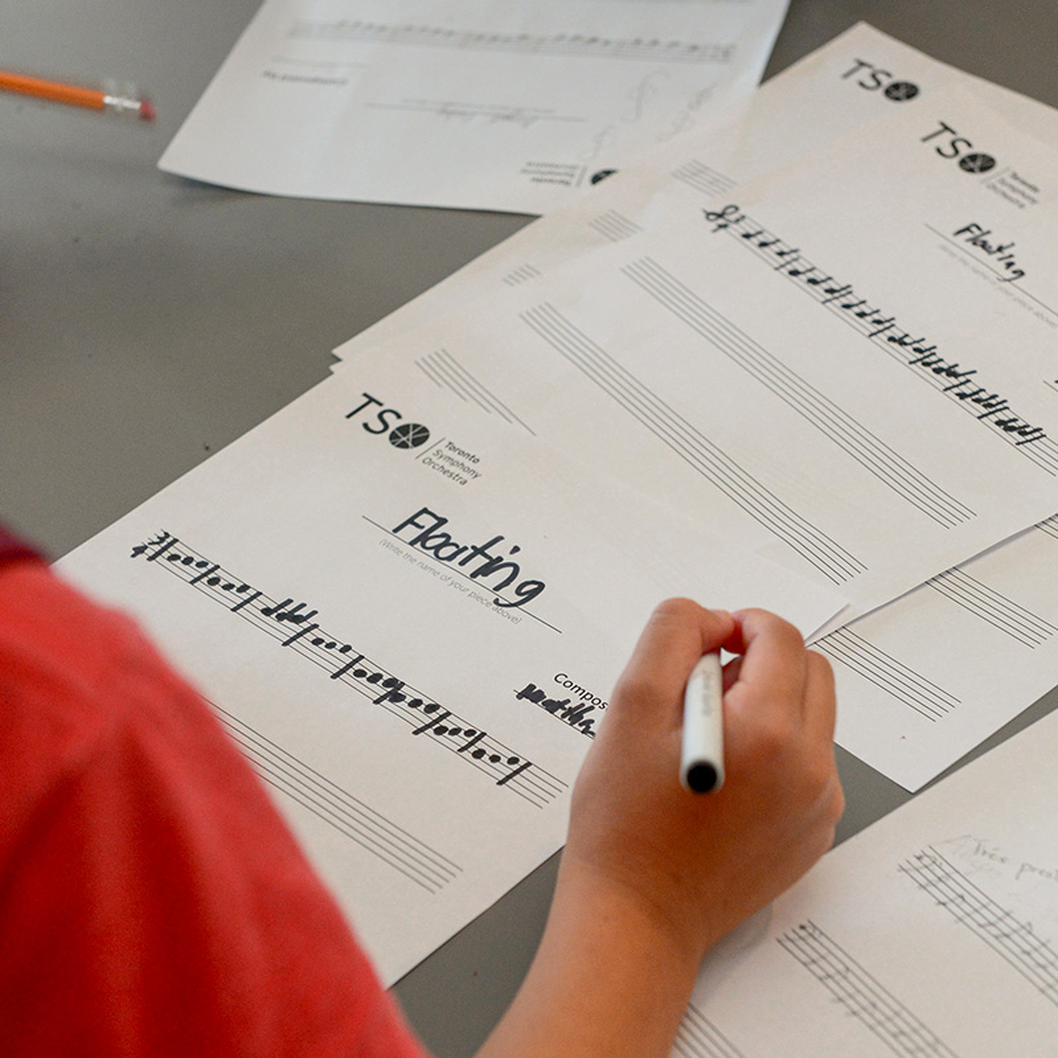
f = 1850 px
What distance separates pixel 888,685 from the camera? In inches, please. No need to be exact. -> about 24 in
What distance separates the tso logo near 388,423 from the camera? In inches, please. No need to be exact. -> about 27 in
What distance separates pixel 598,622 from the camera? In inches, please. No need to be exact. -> about 25 in
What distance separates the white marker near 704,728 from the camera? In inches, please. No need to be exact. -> about 21 in
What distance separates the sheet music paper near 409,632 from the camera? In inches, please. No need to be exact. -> about 25 in
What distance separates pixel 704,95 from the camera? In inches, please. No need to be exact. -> about 32 in
